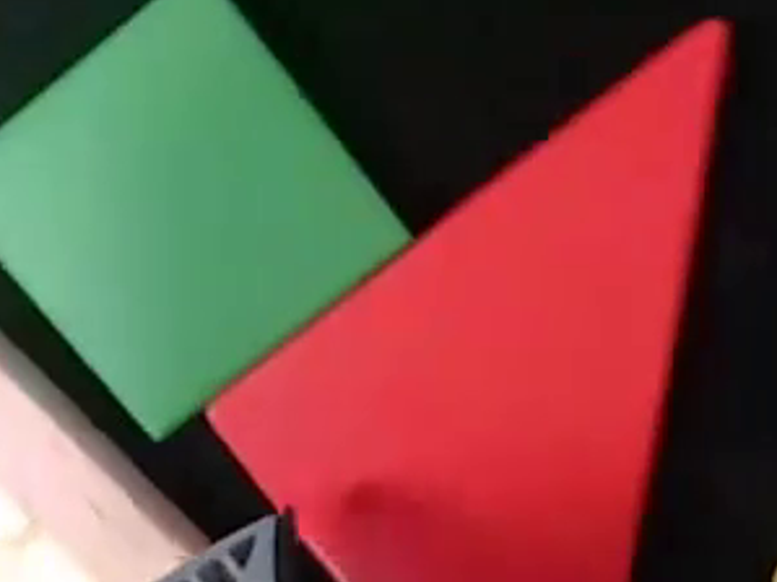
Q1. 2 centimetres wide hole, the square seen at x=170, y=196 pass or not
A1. No

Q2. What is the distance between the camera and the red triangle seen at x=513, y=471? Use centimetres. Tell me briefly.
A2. 12.8 centimetres from the camera.

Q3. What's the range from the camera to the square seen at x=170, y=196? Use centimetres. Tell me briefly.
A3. About 12.1 centimetres.

